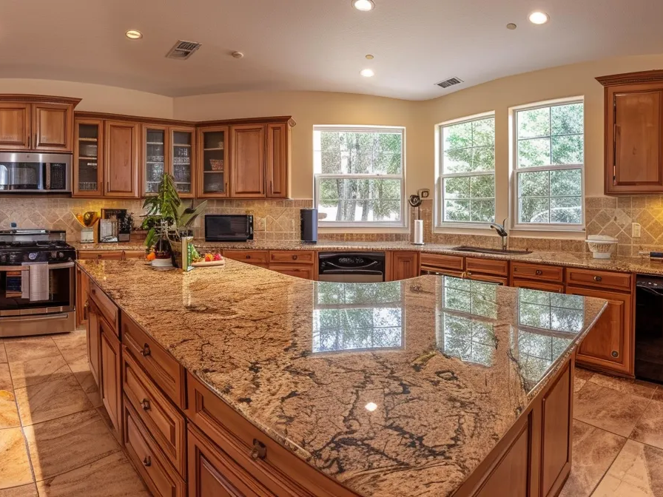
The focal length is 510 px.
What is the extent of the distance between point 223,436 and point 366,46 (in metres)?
3.49

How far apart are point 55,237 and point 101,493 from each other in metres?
3.46

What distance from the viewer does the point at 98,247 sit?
176 inches

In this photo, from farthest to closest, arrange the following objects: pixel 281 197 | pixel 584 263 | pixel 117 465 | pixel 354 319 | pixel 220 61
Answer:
pixel 281 197
pixel 220 61
pixel 584 263
pixel 117 465
pixel 354 319

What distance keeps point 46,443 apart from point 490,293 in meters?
2.12

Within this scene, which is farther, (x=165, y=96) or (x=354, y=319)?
(x=165, y=96)

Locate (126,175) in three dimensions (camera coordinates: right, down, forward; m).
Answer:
(-1.97, -0.69, 4.75)

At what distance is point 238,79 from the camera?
4803 mm

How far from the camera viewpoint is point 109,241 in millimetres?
4900

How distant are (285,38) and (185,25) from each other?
28.7 inches

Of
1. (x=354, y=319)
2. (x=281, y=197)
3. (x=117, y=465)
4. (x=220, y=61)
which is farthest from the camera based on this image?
(x=281, y=197)

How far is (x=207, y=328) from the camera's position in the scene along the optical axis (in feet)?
4.76

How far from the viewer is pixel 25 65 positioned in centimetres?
420

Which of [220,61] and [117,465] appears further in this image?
[220,61]

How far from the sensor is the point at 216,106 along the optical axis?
5.25 metres

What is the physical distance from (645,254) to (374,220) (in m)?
2.42

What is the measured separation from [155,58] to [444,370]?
3.96m

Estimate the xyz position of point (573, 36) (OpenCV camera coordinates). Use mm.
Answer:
(1642, -1462, 3713)

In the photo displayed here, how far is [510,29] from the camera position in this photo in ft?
11.8

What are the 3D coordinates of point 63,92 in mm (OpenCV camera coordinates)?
(-2596, -1498, 4740)

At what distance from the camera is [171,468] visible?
4.83 ft

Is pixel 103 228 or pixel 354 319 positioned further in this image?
pixel 103 228

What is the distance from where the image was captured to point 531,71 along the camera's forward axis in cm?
450
